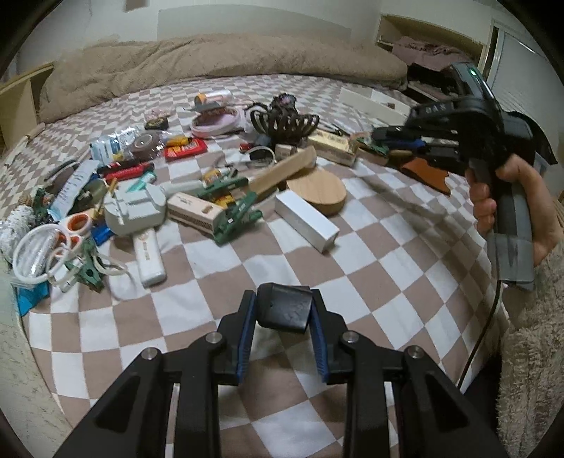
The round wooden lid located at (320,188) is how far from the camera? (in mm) Around 221 mm
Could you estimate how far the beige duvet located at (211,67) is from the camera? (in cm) Around 61.1 cm
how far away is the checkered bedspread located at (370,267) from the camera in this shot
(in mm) Around 182 mm
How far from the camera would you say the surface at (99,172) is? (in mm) Around 228 mm
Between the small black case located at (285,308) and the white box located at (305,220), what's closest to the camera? The small black case
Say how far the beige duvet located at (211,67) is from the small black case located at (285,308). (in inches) Around 36.2 in
